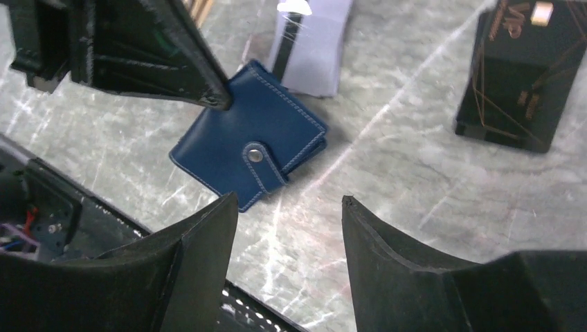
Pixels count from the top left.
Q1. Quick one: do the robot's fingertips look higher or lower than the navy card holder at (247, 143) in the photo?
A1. Lower.

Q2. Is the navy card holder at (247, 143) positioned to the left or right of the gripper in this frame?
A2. Left.

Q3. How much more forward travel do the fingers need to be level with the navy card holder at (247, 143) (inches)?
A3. 2.7 inches.

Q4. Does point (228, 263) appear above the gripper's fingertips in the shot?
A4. No.

